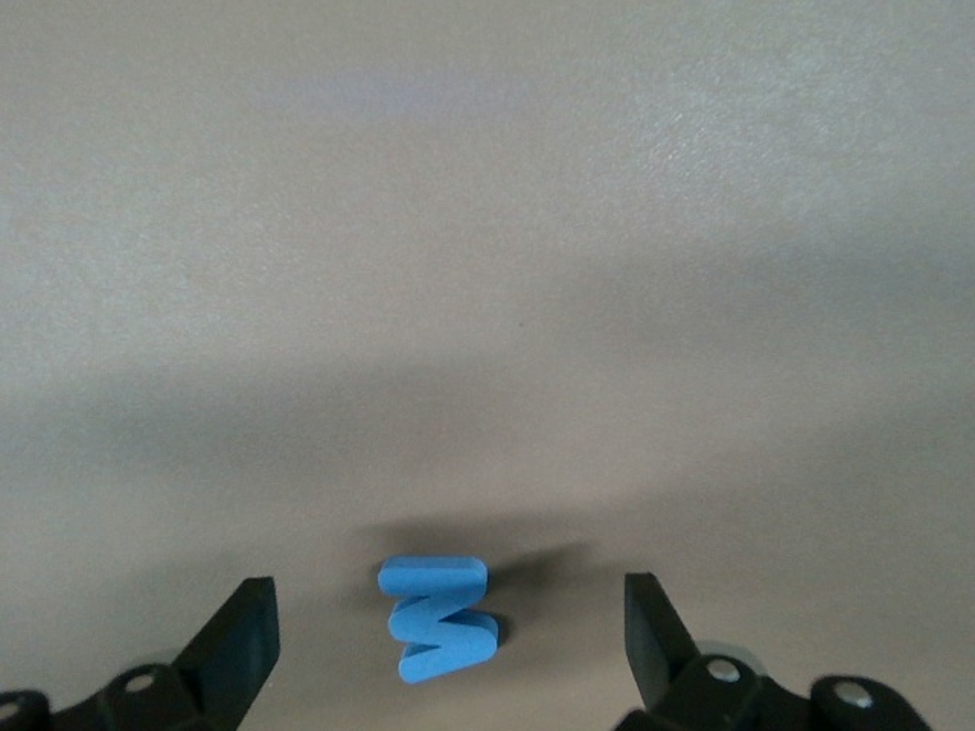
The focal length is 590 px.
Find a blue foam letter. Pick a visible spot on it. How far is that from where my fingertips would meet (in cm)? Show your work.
Where the fingertips would meet: pixel (452, 582), depth ≈ 16.4 cm
Blue foam letter: pixel (451, 638), depth ≈ 17.7 cm
Forward = object depth − fingertip depth = 17.7 − 16.4 = 1.3 cm
Right of the fingertips ≈ -0.1 cm
Down from the fingertips ≈ 2.2 cm
Total distance = √(forward² + right² + down²) = √(1.3² + (-0.1)² + 2.2²) = 2.6 cm
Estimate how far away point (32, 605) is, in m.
0.188
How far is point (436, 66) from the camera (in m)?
0.160
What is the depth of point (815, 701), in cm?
9.6
